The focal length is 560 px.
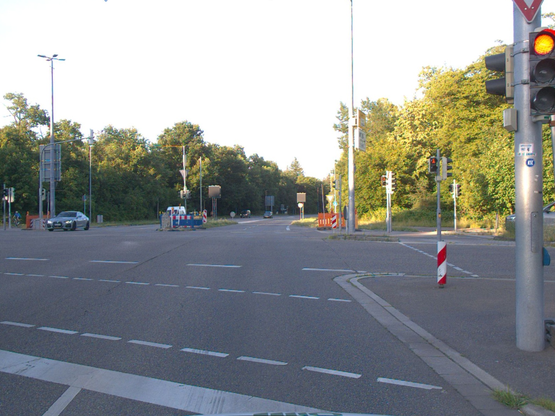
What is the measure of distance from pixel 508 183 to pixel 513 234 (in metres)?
21.8

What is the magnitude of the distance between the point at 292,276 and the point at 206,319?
4606 millimetres

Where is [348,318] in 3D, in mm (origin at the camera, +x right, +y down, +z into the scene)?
(962, 1434, 7662)

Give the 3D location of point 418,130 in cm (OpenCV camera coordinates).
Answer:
(1632, -855, 6522)

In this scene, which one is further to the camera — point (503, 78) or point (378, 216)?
point (378, 216)

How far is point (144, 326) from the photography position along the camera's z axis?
7123 mm

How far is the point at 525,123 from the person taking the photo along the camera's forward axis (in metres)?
5.96

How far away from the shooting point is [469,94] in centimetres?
5350

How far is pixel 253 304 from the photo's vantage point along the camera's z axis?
8.58 metres

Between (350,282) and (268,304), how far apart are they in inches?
121

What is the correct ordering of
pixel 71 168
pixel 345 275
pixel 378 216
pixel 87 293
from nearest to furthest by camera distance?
pixel 87 293, pixel 345 275, pixel 378 216, pixel 71 168

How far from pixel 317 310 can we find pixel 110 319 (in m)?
2.90

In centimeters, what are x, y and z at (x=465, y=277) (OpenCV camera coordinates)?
(389, 137, 1165)

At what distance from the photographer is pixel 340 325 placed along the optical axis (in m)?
7.11

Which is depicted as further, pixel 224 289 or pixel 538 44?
pixel 224 289

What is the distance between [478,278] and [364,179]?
49269 millimetres

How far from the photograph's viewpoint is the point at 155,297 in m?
9.26

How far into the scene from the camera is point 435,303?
873 centimetres

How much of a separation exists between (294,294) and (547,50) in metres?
5.44

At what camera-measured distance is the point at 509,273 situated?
12.0m

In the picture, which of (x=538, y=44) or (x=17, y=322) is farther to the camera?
(x=17, y=322)

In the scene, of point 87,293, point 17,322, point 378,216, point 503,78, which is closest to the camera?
point 503,78

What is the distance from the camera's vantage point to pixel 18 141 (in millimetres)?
77535
